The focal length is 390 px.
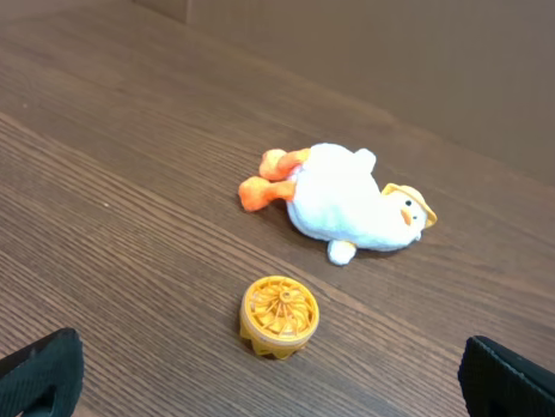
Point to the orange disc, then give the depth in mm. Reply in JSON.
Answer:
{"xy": [279, 316], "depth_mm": 246}

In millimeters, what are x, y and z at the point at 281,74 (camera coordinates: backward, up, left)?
(-597, 205, -6)

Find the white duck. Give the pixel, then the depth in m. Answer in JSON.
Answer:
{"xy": [351, 210], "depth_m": 0.309}

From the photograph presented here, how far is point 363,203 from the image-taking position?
312 millimetres

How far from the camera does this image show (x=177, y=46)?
0.580 metres

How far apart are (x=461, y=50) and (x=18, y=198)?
0.531m

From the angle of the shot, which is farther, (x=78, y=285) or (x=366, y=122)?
(x=366, y=122)

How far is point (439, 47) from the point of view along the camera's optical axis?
520mm

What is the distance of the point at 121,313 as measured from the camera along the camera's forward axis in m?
0.247

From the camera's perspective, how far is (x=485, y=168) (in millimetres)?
538

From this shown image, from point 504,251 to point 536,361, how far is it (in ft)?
0.427

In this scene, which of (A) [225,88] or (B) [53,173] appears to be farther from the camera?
(A) [225,88]

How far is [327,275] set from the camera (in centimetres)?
31.8

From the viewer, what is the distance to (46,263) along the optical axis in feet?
0.852

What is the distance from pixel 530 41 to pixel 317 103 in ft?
0.894

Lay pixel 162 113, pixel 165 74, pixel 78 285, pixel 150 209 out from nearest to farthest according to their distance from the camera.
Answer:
pixel 78 285, pixel 150 209, pixel 162 113, pixel 165 74

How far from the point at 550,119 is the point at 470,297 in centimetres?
32.4

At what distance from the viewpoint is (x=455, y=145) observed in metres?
0.567

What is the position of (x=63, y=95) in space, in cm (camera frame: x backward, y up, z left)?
(-41.2, 12.1, 22.9)
